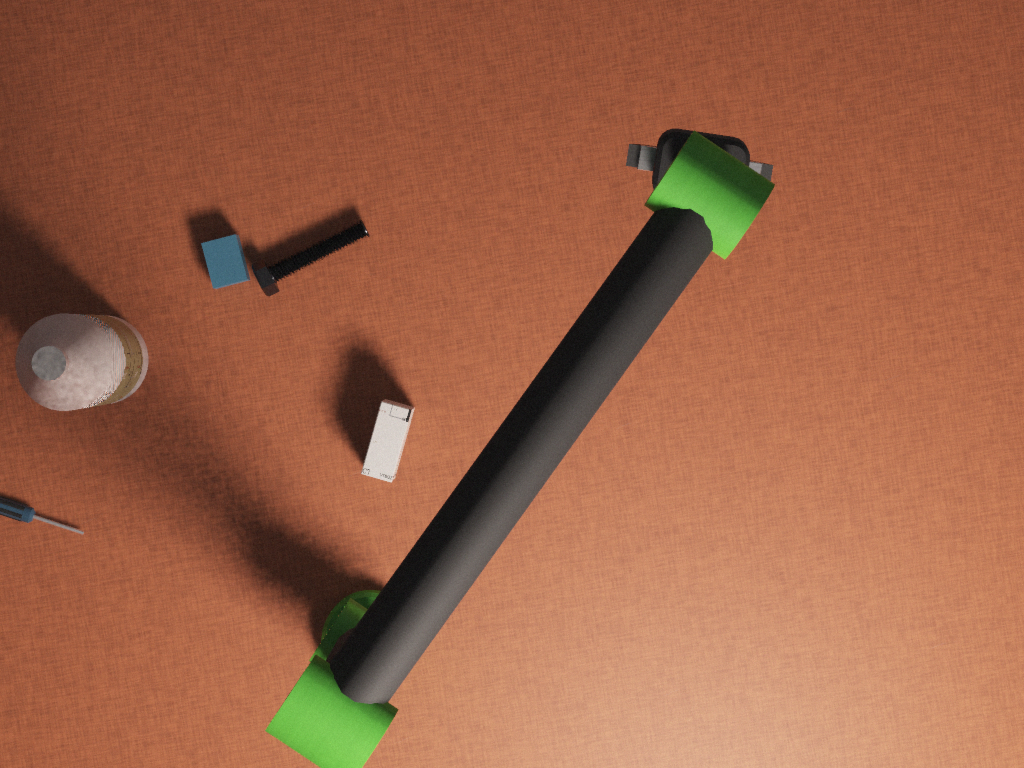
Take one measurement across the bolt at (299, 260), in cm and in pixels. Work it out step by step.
Real size: about 11.7 cm
Edge pixels: (258, 281), (365, 227)
Size in pixels = sqrt((365 - 258)^2 + (281 - 227)^2) = 120 px
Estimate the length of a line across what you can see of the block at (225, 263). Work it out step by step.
Real size: about 4.7 cm
Edge pixels: (219, 238), (231, 284)
Size in pixels = sqrt((231 - 219)^2 + (284 - 238)^2) = 48 px
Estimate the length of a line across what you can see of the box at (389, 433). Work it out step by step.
Real size: about 7.5 cm
Edge pixels: (377, 478), (398, 403)
Size in pixels = sqrt((398 - 377)^2 + (478 - 403)^2) = 78 px
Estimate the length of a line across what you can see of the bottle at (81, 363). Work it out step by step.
Real size: about 8.5 cm
Edge pixels: (81, 314), (81, 408)
Size in pixels = 408 - 314 = 94 px
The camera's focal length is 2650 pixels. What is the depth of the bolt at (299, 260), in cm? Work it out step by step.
Depth = focal length * real size / size in pixels = 2650 * 11.7 / 120 = 258.4 cm
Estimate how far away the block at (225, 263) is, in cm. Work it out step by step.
Depth = focal length * real size / size in pixels = 2650 * 4.7 / 48 = 259.5 cm
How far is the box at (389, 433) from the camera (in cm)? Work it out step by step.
Depth = focal length * real size / size in pixels = 2650 * 7.5 / 78 = 254.8 cm
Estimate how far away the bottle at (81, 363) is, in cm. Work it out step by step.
Depth = focal length * real size / size in pixels = 2650 * 8.5 / 94 = 239.6 cm
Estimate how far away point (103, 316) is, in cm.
253.4
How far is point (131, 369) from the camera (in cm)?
250.8
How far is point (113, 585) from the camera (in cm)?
262.4
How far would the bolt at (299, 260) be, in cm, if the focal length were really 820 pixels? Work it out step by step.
Depth = focal length * real size / size in pixels = 820 * 11.7 / 120 = 80.0 cm
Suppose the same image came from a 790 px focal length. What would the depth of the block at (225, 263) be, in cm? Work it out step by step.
Depth = focal length * real size / size in pixels = 790 * 4.7 / 48 = 77.4 cm
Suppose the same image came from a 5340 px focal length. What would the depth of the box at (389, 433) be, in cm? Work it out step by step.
Depth = focal length * real size / size in pixels = 5340 * 7.5 / 78 = 513.5 cm
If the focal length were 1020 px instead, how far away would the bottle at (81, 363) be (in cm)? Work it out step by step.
Depth = focal length * real size / size in pixels = 1020 * 8.5 / 94 = 92.2 cm
